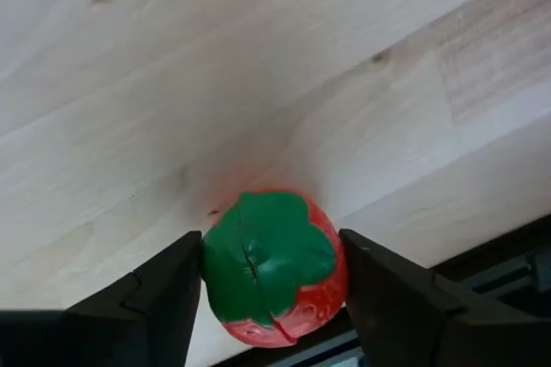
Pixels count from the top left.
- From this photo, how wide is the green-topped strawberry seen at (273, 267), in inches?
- 1.5 in.
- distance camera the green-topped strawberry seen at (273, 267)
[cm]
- 8.1 cm.
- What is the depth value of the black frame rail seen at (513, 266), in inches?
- 5.0 in.
